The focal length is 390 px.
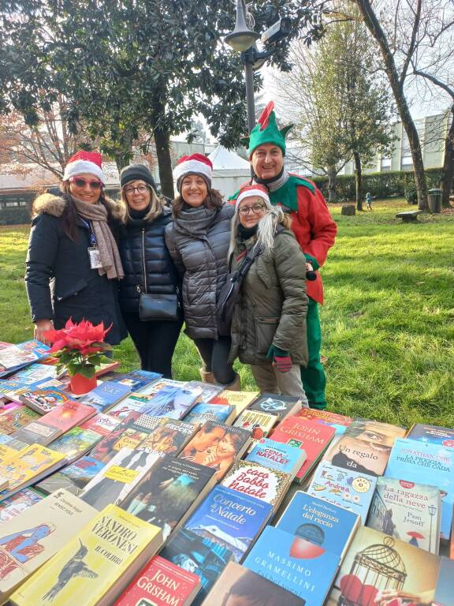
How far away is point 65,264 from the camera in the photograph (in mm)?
2463

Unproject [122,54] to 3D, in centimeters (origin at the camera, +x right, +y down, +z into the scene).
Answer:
(-131, -310, 489)

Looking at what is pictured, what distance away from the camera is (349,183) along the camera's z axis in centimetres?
2355

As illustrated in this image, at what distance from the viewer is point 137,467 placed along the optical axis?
4.16ft

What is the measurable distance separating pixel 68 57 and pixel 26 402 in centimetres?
461

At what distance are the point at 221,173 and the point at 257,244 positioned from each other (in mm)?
15038

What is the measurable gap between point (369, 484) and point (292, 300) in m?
1.12

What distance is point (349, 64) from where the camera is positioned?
15820mm

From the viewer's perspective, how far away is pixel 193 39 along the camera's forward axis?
4.36 metres

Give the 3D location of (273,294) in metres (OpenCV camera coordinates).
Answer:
(0.27, -0.05, 2.23)

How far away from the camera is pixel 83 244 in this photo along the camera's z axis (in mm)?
2467

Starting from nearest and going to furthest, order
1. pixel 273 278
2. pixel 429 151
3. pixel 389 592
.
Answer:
pixel 389 592 < pixel 273 278 < pixel 429 151

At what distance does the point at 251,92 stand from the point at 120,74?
5.32 feet

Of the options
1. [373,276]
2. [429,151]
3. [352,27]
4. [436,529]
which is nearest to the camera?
[436,529]

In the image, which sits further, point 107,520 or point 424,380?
point 424,380

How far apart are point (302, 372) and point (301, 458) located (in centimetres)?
135

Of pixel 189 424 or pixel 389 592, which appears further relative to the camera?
pixel 189 424

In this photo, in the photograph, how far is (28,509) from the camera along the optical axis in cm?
110

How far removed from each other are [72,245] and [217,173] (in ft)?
47.5

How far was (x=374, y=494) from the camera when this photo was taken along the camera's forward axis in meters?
1.17

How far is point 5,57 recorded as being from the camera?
196 inches

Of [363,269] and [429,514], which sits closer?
[429,514]

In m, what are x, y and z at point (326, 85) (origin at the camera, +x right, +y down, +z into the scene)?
(4.43, -9.65, 17.38)
